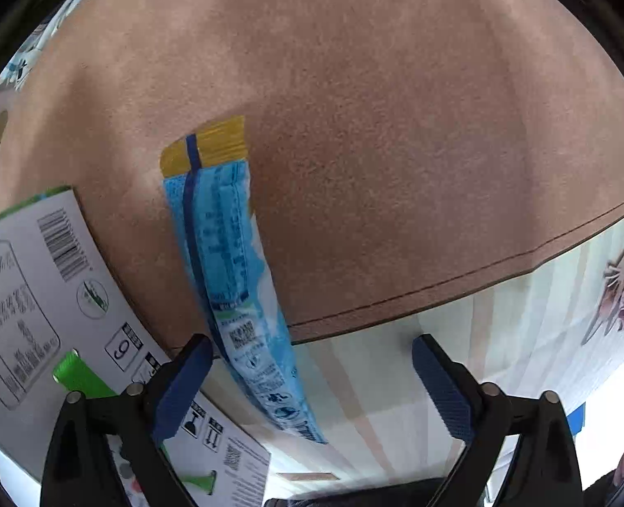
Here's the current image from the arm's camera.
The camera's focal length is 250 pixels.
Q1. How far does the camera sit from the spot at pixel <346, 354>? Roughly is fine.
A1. 0.11 m

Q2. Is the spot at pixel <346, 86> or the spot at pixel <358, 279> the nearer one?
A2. the spot at pixel <346, 86>

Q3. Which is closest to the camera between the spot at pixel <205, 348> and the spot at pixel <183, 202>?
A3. the spot at pixel <183, 202>

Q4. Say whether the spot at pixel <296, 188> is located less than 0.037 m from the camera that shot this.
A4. no

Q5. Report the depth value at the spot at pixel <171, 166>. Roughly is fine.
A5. 0.07 m

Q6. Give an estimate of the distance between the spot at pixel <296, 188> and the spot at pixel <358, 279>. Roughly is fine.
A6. 0.04 m

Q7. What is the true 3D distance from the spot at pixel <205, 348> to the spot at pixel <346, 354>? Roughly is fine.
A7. 0.07 m

